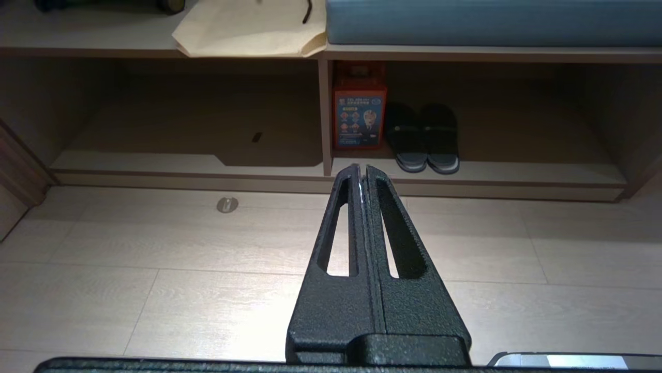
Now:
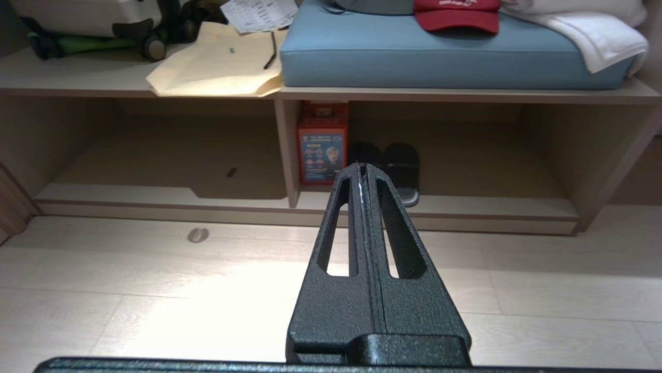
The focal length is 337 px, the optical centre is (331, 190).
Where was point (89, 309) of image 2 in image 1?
[126, 284]
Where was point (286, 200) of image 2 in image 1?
[321, 167]
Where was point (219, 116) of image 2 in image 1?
[235, 74]
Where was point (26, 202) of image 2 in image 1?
[41, 171]
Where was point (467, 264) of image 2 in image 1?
[510, 233]
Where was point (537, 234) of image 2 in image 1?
[580, 201]
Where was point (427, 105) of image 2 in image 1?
[462, 61]
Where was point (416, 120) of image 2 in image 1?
[448, 78]
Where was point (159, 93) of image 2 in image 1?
[190, 53]
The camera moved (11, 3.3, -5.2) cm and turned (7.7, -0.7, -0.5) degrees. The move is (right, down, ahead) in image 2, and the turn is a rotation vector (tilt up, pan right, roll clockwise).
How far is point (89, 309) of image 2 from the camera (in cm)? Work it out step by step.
Same point in image 1: (126, 284)
Lens distortion: small
Without the rotation = (126, 284) rotated by (-7.7, 0.7, 0.5) degrees = (121, 332)
Shift in x = 121 − 89 = 32 px
Pixels from centre = 121 − 331 = -210 px
Depth = (focal length × move right − pixels from centre × move ahead) / shift = (337 × 11 − (-210) × (-5.2)) / 32 = (3707 − 1092) / 32 = 2615 / 32 = 81.7 cm
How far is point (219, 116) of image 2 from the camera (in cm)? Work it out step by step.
Same point in image 1: (235, 74)
Lens distortion: small
Without the rotation = (235, 74) rotated by (-7.7, 0.7, 0.5) degrees = (244, 122)
Shift in x = 244 − 219 = 25 px
Pixels from centre = 244 − 331 = -87 px
Depth = (focal length × move right − pixels from centre × move ahead) / shift = (337 × 11 − (-87) × (-5.2)) / 25 = (3707 − 452.4) / 25 = 3254.6 / 25 = 130.2 cm
